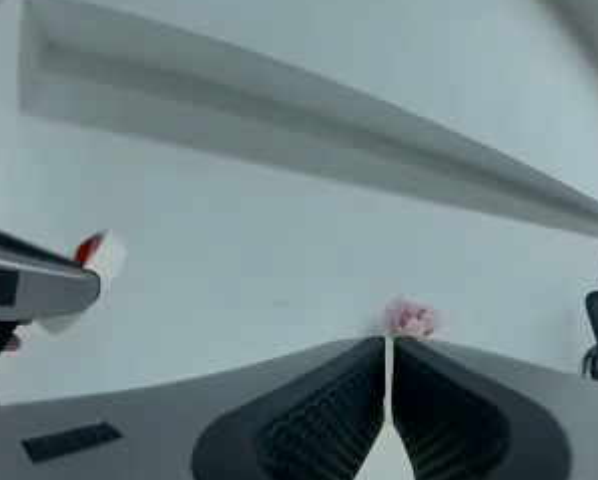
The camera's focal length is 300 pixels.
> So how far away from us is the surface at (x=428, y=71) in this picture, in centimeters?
62.4 cm
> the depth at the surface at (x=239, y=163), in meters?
0.621 m
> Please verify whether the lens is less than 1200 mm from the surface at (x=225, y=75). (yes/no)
yes
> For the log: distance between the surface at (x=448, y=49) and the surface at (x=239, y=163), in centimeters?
63.7 cm
